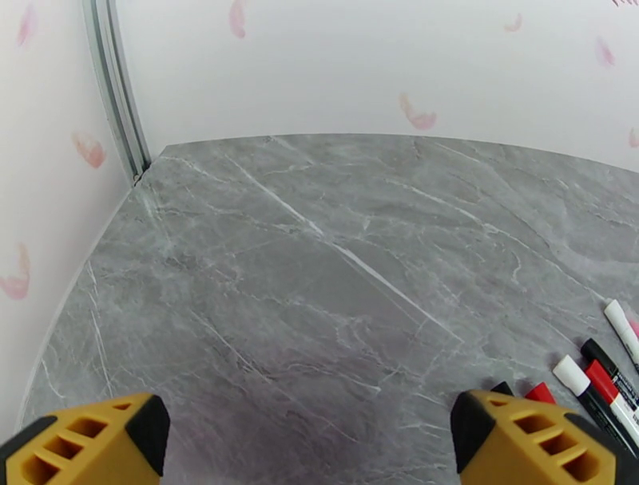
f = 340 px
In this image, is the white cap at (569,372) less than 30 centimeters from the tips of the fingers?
yep

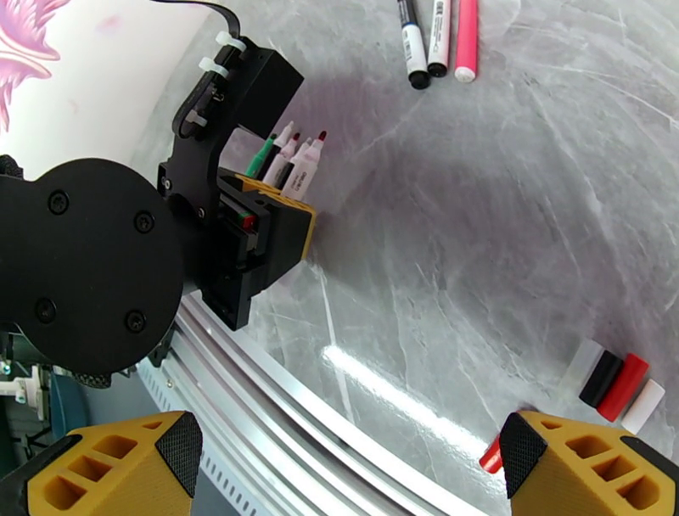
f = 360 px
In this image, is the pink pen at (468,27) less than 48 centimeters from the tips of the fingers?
yep

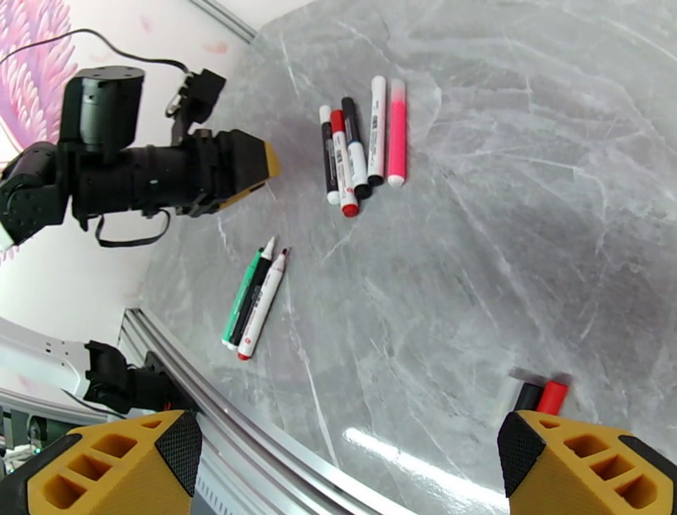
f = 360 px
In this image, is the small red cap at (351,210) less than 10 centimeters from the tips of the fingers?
nope

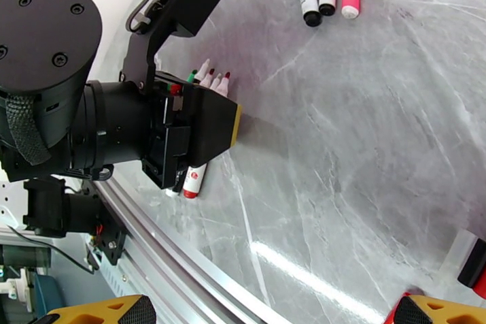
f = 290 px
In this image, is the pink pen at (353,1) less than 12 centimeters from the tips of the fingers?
nope

